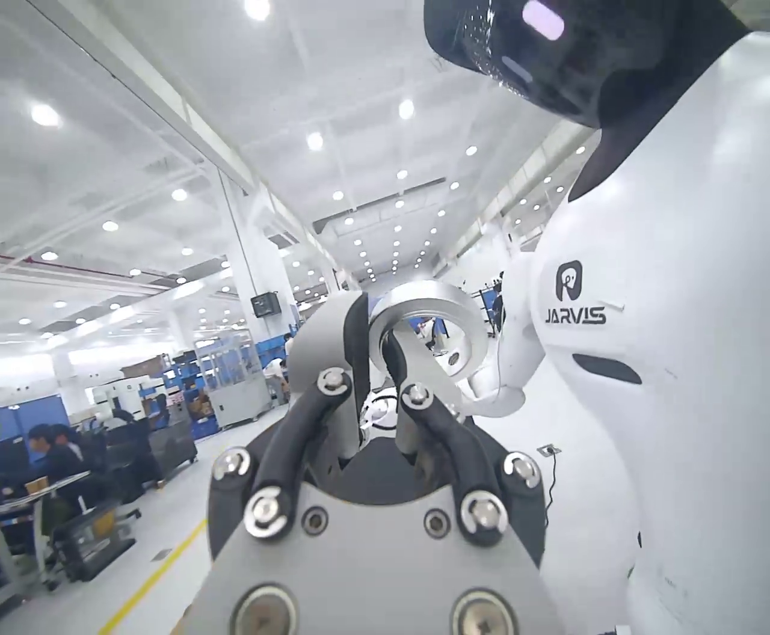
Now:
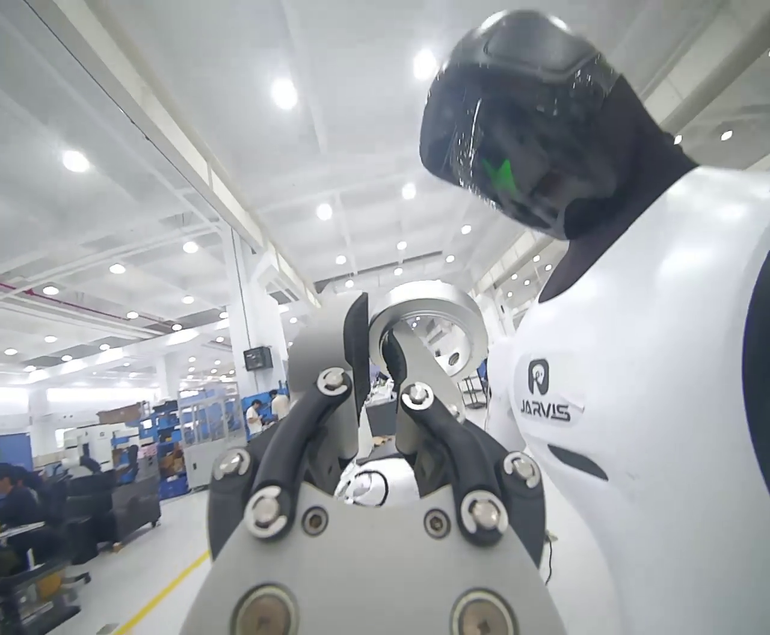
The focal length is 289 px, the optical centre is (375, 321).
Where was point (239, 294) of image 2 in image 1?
[238, 241]
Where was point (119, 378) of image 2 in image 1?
[135, 335]
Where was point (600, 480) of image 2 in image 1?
[632, 385]
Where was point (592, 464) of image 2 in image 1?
[624, 368]
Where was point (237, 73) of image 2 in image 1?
out of view
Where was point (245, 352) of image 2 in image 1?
[252, 299]
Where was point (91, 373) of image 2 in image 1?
[107, 332]
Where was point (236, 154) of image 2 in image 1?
[211, 82]
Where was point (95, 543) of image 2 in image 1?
[141, 483]
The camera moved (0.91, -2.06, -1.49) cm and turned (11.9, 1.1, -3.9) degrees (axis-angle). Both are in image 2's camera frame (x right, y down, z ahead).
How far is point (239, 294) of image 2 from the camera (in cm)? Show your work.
In image 1: (238, 241)
Lens distortion: small
Corrected for the turn = (238, 241) rotated by (-11.9, -1.1, 3.9) degrees = (240, 294)
Disparity in x = 240 - 239 = 1 px, too small to triangulate
Estimated depth ~ 573.5 cm
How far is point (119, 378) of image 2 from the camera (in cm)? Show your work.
In image 1: (135, 335)
Lens distortion: too large to triangulate
Estimated depth ~ 667.7 cm
